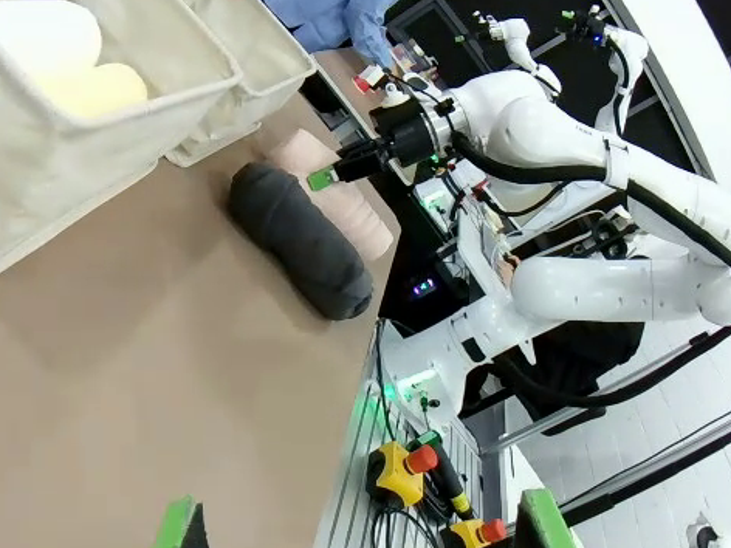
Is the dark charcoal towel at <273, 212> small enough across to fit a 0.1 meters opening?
yes
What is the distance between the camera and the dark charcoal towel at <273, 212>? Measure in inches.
23.0 inches
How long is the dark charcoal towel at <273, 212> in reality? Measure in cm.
21.4 centimeters
